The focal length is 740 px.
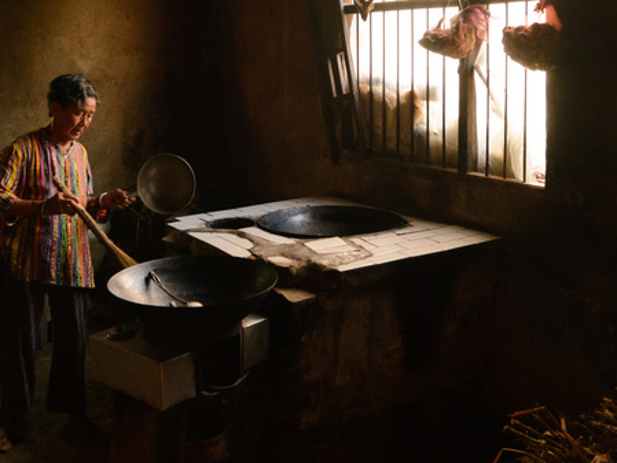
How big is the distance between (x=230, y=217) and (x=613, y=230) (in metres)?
2.39

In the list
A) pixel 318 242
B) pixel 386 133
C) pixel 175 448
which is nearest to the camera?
pixel 175 448

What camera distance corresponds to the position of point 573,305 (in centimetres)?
422

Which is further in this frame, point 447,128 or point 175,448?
point 447,128

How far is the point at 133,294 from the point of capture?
3.54 metres

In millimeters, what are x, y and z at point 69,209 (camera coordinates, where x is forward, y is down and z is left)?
(4179, -131, 1378)

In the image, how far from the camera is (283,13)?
6.03m

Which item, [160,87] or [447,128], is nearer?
[447,128]

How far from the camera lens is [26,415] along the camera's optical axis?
4.61 metres

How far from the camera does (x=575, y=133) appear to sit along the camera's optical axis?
157 inches

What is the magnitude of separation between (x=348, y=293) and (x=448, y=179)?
1.24 m

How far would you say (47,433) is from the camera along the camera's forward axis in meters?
4.79

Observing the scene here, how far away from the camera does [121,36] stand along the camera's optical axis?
22.5ft

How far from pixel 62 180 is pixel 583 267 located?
301 centimetres

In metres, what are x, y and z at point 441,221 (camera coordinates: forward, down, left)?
(4.89, -0.08, -0.86)

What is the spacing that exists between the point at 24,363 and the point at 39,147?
1.32 m

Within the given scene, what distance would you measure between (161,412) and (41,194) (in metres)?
1.58

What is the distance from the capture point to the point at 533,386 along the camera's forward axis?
4.57 meters

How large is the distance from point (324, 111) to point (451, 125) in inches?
45.9

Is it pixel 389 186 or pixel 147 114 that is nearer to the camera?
pixel 389 186

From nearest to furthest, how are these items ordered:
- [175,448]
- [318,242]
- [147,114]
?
1. [175,448]
2. [318,242]
3. [147,114]

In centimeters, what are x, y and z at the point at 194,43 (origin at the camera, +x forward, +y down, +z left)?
(726, -191, 116)

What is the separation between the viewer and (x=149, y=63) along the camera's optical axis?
7.05 metres
